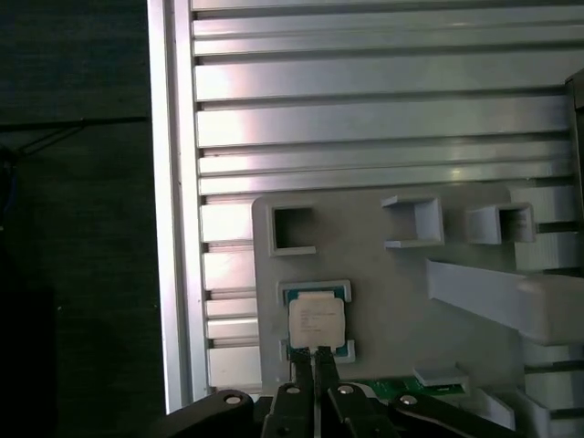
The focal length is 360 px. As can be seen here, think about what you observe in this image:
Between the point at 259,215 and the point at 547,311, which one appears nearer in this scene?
the point at 547,311

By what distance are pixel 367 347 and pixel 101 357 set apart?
3.588 ft

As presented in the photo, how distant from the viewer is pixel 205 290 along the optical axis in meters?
0.30

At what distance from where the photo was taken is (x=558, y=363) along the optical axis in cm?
30.6

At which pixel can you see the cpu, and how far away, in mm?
[317, 321], 280 mm

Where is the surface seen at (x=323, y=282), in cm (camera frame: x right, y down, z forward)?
(2.6, 4.7, 28.6)

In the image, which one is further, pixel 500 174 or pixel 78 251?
pixel 78 251

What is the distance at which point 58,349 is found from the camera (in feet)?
3.65

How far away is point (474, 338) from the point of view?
29.9 centimetres

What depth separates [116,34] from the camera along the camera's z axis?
3.833 feet

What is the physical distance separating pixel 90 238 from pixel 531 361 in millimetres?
1183

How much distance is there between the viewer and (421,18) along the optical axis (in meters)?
0.31

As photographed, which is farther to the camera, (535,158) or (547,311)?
(535,158)

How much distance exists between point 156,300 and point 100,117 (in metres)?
0.62

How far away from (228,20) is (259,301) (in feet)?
0.79

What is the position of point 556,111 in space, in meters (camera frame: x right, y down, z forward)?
(0.232, -0.097, 0.312)

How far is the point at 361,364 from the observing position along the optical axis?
0.29m

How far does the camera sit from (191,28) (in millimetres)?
309
